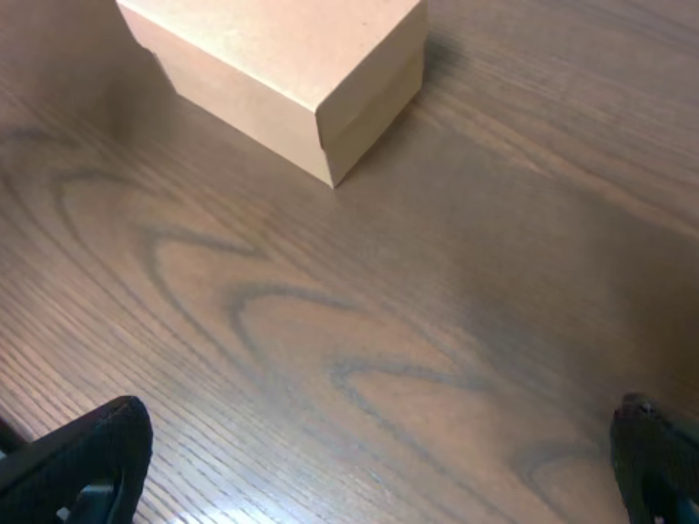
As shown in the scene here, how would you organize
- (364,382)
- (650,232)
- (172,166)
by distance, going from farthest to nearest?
(172,166) → (650,232) → (364,382)

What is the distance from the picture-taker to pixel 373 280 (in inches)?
14.32

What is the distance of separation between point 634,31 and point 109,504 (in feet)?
1.783

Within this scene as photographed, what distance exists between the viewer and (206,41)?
0.336 metres

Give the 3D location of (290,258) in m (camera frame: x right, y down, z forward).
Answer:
(-0.046, -0.003, 0.378)

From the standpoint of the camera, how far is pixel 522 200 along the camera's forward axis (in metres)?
0.378

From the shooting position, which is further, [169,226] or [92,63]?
[92,63]

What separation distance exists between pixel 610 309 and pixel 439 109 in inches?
8.75

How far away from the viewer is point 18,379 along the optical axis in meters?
0.362

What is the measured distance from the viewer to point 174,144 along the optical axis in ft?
1.418

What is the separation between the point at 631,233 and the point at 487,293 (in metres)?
0.127

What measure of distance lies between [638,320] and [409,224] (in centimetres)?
18.4

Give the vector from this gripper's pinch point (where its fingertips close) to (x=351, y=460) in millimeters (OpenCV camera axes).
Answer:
(-4, 98, 220)

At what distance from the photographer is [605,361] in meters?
0.322

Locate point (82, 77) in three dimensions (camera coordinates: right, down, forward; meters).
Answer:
(-0.261, -0.181, 0.475)

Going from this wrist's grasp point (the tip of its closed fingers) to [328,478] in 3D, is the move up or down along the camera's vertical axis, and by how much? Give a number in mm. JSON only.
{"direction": "down", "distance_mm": 108}

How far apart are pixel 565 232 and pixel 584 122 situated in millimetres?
112

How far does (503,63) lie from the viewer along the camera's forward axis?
43.6 centimetres

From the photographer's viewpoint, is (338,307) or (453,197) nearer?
(338,307)

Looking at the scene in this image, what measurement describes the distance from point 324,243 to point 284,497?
0.601 ft

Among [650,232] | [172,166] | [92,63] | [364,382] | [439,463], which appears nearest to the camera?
[439,463]

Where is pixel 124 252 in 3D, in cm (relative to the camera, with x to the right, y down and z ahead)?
(-18.2, -0.8, 39.5)

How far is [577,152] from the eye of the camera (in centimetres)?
39.0

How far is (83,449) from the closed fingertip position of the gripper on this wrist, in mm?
51

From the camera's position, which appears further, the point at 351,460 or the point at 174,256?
the point at 174,256

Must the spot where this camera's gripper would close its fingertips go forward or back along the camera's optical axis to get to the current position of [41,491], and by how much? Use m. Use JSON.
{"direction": "back", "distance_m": 0.026}

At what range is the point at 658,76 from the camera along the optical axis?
41.3 cm
